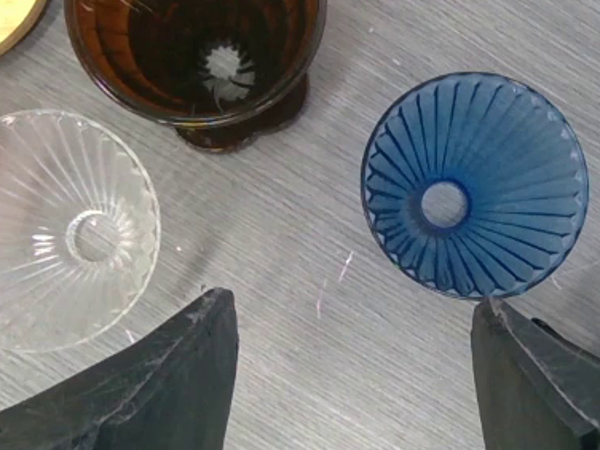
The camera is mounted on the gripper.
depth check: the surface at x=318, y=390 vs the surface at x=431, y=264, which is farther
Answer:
the surface at x=318, y=390
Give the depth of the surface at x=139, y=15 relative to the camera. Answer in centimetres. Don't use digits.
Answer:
thirty-two centimetres
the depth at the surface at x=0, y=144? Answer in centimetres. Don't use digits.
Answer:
thirty centimetres
